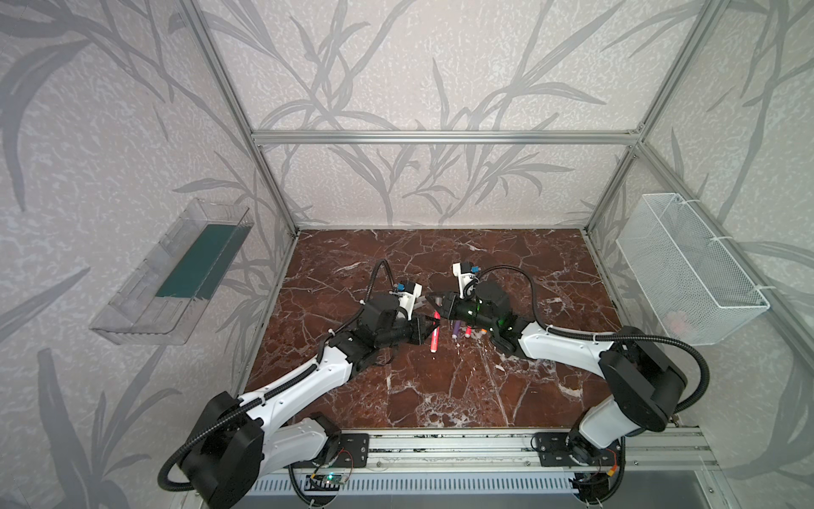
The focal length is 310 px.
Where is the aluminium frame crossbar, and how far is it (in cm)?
(262, 138), 95.5 cm
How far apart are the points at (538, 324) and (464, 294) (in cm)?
18.5
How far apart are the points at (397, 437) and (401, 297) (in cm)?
36.5
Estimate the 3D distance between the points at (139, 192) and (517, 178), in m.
1.038
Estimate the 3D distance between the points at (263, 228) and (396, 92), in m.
0.635
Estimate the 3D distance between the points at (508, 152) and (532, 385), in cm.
72.2
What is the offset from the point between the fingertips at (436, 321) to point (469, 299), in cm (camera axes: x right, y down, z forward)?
7.8, -6.2, -4.4
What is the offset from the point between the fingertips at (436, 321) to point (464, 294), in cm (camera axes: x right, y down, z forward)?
6.5, -7.4, -4.9
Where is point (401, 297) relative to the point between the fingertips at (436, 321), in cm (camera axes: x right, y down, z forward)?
-8.4, -7.0, -6.5
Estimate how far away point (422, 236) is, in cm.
121.5
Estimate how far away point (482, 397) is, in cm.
83.8
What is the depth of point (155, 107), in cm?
65.4
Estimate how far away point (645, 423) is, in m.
0.464
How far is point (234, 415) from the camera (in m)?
0.414
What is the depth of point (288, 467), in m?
0.727
